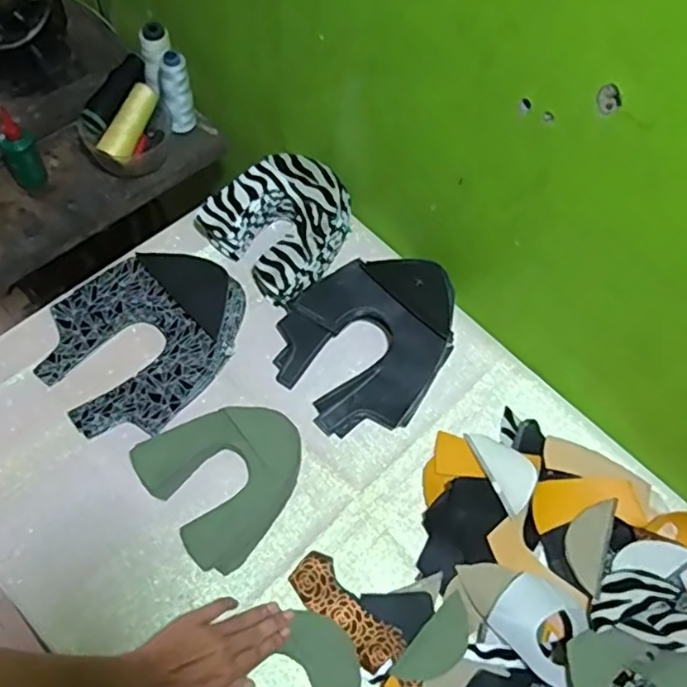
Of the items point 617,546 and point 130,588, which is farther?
point 617,546

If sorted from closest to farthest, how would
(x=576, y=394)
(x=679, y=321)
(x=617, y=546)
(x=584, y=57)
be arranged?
(x=584, y=57)
(x=679, y=321)
(x=617, y=546)
(x=576, y=394)

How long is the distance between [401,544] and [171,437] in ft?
0.902

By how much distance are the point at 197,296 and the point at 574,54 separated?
43.6 centimetres

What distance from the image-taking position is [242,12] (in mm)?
823

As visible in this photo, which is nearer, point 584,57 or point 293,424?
point 584,57

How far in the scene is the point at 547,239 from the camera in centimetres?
63.7

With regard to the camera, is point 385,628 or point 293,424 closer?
point 385,628

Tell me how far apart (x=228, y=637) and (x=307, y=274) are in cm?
41.6

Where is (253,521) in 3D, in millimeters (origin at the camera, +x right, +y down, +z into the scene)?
(-97, 191, 645)

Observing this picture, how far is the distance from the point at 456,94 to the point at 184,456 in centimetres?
46.5

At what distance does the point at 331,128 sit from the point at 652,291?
415 mm

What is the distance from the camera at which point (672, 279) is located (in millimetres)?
557

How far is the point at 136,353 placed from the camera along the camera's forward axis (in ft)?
2.288

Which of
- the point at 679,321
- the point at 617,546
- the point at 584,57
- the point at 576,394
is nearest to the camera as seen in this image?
the point at 584,57

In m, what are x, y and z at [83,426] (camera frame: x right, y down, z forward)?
(-0.288, 0.092, 0.656)

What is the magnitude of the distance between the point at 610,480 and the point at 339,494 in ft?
0.970

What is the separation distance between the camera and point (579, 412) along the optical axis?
75.4cm

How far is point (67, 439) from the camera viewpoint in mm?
662

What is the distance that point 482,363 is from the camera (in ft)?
2.521

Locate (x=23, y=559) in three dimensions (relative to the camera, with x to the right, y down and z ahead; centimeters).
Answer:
(-32.4, 21.9, 59.3)

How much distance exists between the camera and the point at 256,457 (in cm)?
67.5

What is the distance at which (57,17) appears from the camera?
34.06 inches
